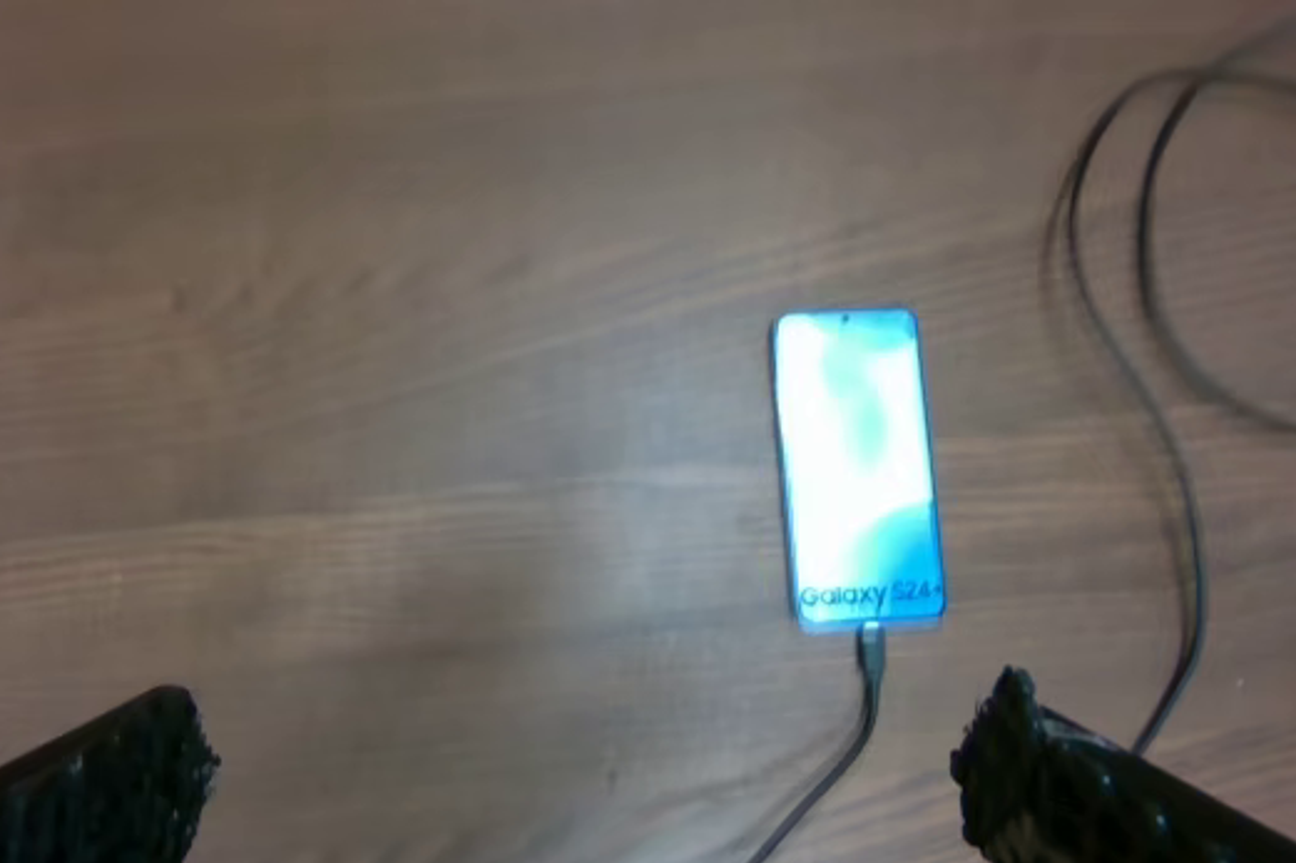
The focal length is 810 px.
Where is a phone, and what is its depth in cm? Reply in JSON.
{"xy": [844, 351], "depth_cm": 41.3}
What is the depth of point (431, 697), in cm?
39.1
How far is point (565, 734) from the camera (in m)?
0.39
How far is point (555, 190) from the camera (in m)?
0.43
